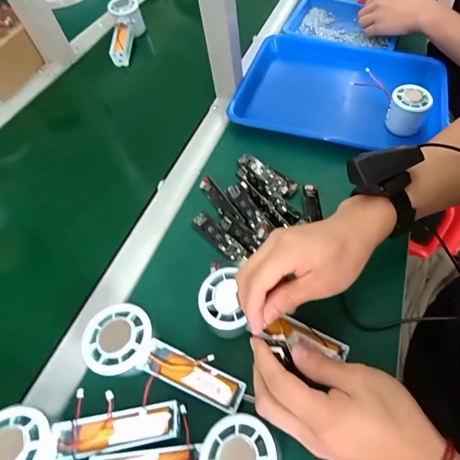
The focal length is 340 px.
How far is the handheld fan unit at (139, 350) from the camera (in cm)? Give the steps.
Edges: (82, 337), (245, 386)
Physical span ~ 15.6 cm
Span in the image = sqrt((245 - 82)**2 + (386 - 337)**2) = 170 px
Distance = focal length * physical span / span in the image = 340 * 15.6 / 170 = 31.2 cm
